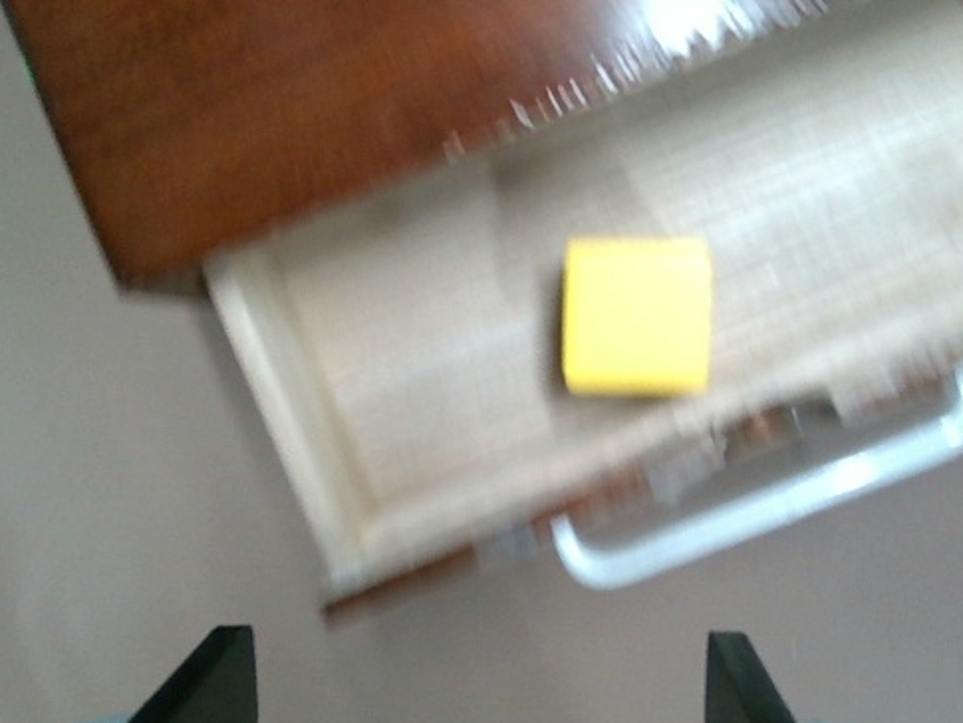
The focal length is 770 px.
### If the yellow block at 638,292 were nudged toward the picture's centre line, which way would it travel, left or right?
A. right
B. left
B.

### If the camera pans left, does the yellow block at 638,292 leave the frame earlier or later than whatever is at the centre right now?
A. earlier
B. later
A.

